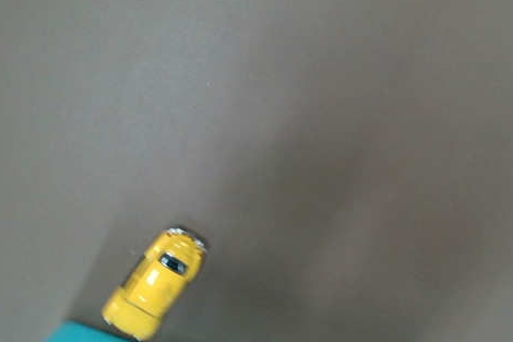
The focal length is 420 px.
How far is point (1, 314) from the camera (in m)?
0.37
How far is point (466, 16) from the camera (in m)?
0.39
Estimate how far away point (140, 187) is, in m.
0.37
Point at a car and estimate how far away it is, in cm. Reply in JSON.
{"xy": [155, 283], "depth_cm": 36.4}
